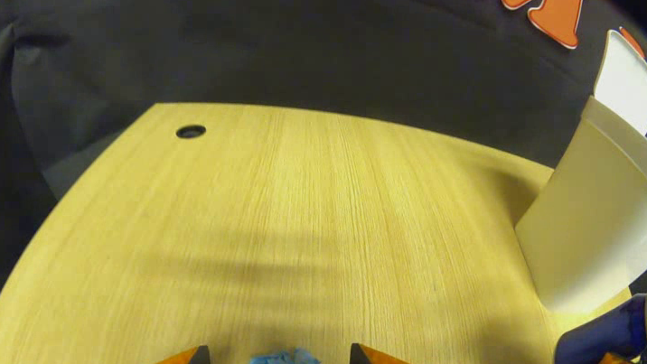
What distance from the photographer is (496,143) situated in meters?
0.630

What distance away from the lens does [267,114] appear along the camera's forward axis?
1.756ft

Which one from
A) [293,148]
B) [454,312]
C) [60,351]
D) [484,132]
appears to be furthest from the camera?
[484,132]

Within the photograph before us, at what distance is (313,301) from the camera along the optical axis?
0.229 meters

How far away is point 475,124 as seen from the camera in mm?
594

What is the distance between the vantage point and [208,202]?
0.311m

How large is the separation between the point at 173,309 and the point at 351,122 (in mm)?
487

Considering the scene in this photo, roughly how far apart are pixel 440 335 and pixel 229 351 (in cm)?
19.0

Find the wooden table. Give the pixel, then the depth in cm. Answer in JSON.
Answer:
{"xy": [279, 205], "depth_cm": 33.0}

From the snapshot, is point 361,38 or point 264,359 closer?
point 264,359

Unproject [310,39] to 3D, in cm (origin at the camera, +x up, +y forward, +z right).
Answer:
(29.2, 46.1, -1.2)

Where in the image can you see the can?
(604, 340)

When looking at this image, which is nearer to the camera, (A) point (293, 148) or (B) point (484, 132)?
(A) point (293, 148)

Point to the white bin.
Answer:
(604, 223)

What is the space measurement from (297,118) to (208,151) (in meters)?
0.200

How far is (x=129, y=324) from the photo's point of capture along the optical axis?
16.7cm

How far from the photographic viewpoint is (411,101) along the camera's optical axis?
0.561m

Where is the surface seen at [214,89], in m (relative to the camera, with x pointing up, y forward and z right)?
(0.218, 0.525, -0.207)

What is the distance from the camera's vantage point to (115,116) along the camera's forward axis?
498 mm

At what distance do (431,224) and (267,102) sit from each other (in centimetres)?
40.4
